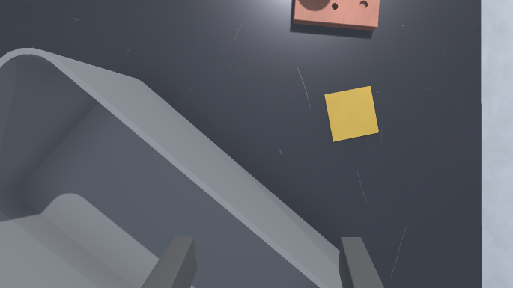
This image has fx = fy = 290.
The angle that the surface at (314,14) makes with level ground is 0°.
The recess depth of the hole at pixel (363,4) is 0.004 m.
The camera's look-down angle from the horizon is 84°.
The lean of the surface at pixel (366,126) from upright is 90°.
